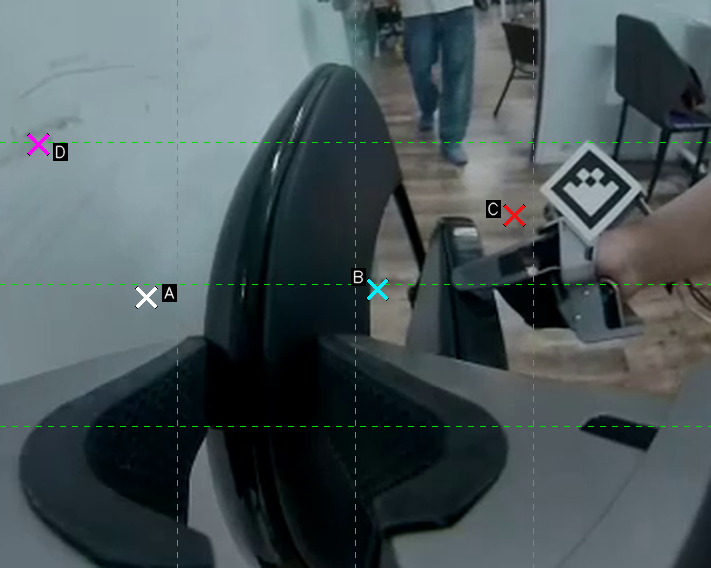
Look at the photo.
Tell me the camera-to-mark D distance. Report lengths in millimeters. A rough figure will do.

Approx. 129 mm.

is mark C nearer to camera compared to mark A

No.

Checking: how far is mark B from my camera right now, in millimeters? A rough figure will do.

Approx. 1313 mm.

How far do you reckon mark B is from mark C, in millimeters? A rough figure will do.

Approx. 756 mm.

